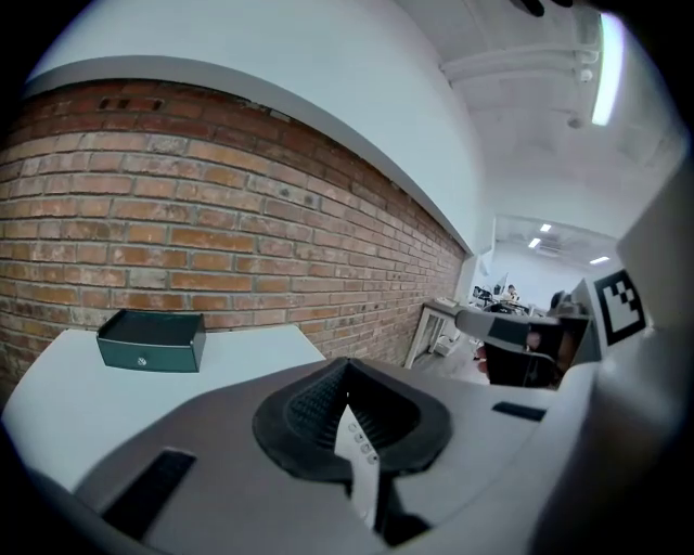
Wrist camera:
Is the brick wall at x=216, y=240 or the spot at x=368, y=270 the nearer one?

the brick wall at x=216, y=240

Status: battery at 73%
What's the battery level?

The battery is at 73%.

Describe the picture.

A wide-angle view from a gripper shows a dark green box on a white table beside a brick wall, with a room beyond on the right.

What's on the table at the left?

a dark green box

How far do you reckon the brick wall at x=216, y=240 is from the spot at x=299, y=348? (in centimetres)

39.3 cm

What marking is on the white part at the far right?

It has a black and white square marker pattern.

Let me know the depth of the spot at x=330, y=300. (in centimetres)

68.0 cm

Need depth of the spot at x=252, y=180 from the camera. (in centimetres)

39.1 cm

